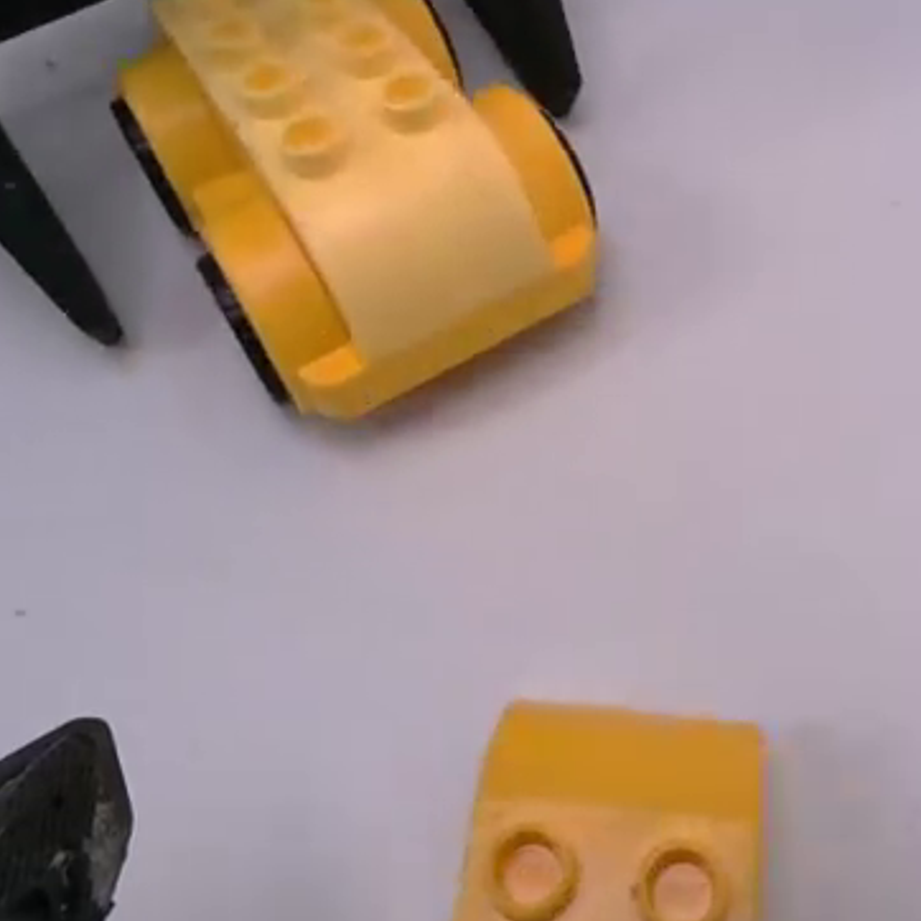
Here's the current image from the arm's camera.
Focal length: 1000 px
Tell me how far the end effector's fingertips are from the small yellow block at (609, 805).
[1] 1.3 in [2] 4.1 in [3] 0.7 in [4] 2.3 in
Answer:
[3]
